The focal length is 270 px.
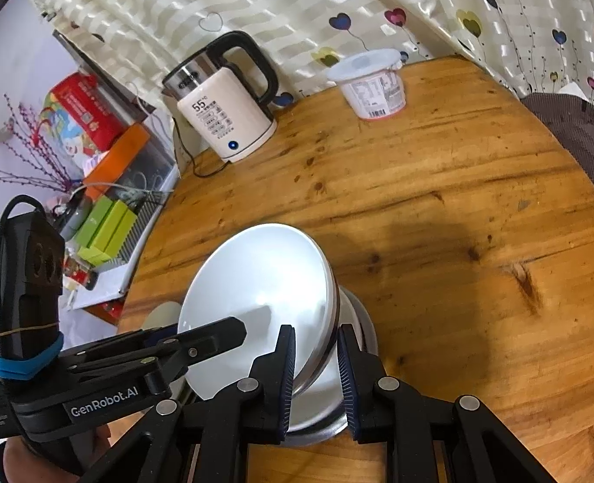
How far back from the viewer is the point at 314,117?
0.47 meters

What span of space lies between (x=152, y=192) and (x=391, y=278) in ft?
2.27

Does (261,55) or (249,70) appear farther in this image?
(249,70)

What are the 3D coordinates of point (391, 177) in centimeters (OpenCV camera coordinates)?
(10.5, -7.4, 28.3)

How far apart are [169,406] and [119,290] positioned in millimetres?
617

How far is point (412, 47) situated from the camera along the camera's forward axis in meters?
0.46

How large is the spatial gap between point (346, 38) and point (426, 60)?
18.5 cm

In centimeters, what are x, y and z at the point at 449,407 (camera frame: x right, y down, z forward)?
(4.6, 5.0, 6.0)

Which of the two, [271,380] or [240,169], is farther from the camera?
[240,169]

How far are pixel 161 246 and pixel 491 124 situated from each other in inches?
23.59

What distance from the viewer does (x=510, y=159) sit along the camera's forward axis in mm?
210

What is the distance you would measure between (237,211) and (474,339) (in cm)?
35.4

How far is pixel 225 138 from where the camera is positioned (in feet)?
1.59

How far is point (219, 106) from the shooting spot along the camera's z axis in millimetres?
436

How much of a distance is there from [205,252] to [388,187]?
275 mm

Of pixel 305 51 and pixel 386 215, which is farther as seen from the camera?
pixel 305 51

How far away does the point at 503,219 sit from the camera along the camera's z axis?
18.5cm

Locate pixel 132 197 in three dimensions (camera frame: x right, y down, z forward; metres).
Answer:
(-0.481, -0.137, 0.670)

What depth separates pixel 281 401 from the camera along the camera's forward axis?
0.228 feet

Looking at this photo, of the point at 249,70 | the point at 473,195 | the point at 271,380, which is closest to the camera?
the point at 271,380

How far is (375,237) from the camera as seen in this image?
9.77 inches

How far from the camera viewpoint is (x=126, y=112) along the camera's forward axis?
2.222 feet

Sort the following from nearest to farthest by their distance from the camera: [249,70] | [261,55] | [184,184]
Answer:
[261,55] → [249,70] → [184,184]
